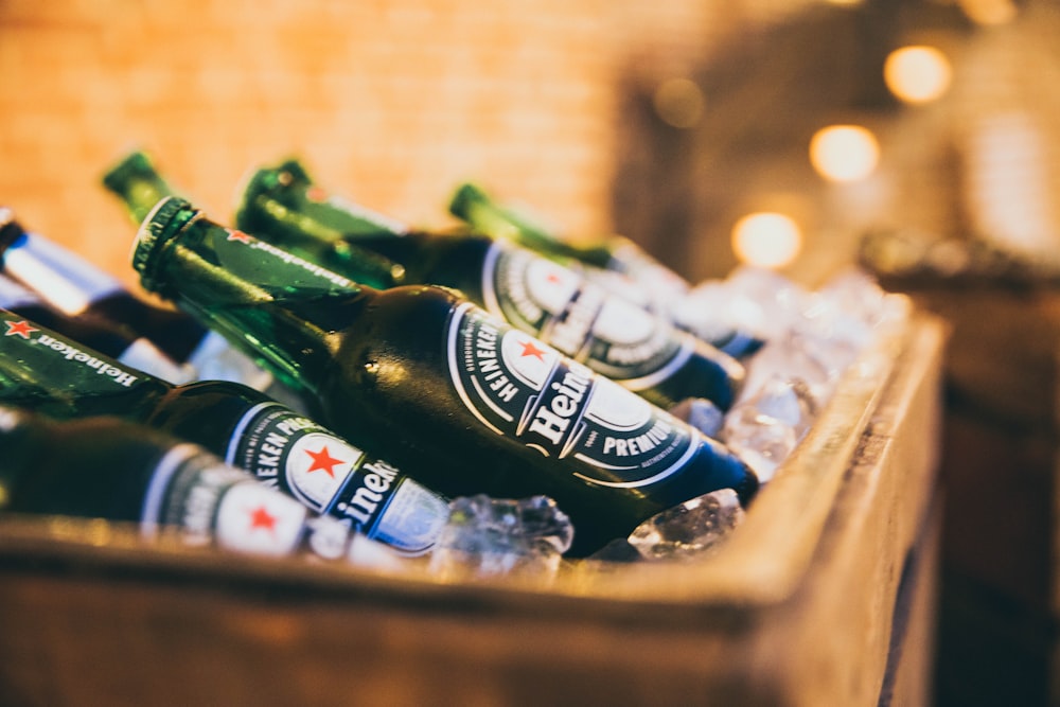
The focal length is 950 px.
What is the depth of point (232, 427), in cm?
26.8
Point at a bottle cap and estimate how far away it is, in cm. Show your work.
Pixel: (159, 236)
Edges: (140, 282), (178, 197)
Size in the image = sqrt((178 - 140)^2 + (282 - 197)^2) = 93 px
Real size ≈ 3.1 cm
Depth = focal length * real size / size in the image = 950 * 3.1 / 93 = 31.7 cm
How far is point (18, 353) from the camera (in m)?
0.281
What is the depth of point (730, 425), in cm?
33.0
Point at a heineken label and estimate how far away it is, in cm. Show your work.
Pixel: (561, 405)
Edges: (448, 341), (677, 469)
Size in the image = sqrt((677 - 448)^2 + (469 - 341)^2) = 262 px
Real size ≈ 7.7 cm
Depth = focal length * real size / size in the image = 950 * 7.7 / 262 = 27.9 cm
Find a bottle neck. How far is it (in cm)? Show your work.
Pixel: (250, 290)
Edges: (140, 231), (337, 341)
Size in the image = sqrt((337 - 140)^2 + (341 - 231)^2) = 226 px
Real size ≈ 7.5 cm
Depth = focal length * real size / size in the image = 950 * 7.5 / 226 = 31.5 cm
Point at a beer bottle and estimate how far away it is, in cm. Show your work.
Pixel: (438, 381)
Edges: (137, 245), (747, 499)
Size in the image = sqrt((747 - 137)^2 + (499 - 245)^2) = 661 px
Real size ≈ 20.0 cm
Depth = focal length * real size / size in the image = 950 * 20.0 / 661 = 28.7 cm
